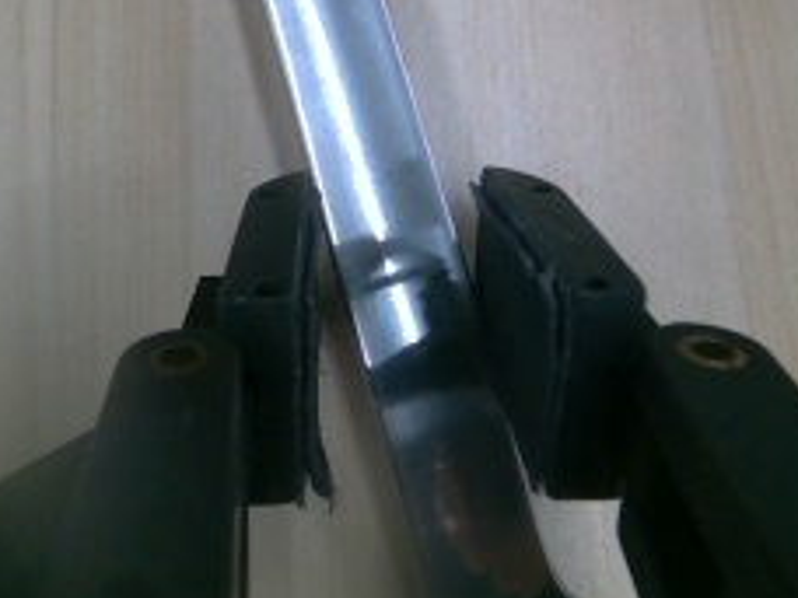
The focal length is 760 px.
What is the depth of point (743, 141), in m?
0.12
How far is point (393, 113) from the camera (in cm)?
9.5
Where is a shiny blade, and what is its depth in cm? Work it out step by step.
Pixel: (390, 232)
Opposite edges: (324, 199), (431, 168)
Size in the image = √((431 − 324)² + (199 − 168)²) = 111 px
Physical size ≈ 1.4 cm
Depth = focal length × physical size / size in the image = 760 × 1.4 / 111 = 9.6 cm
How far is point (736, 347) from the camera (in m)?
0.07
